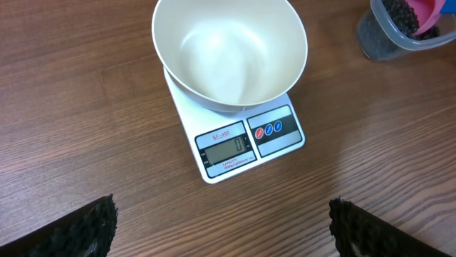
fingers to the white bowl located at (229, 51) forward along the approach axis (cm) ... 25.2
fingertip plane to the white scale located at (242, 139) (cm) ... 19.2
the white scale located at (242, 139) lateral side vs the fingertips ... right
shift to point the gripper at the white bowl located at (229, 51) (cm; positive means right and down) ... [+0.1, -2.9]
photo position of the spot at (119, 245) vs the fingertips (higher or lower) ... lower
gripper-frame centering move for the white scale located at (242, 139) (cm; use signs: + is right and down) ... [+1.8, +7.2]
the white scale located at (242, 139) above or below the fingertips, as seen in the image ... above
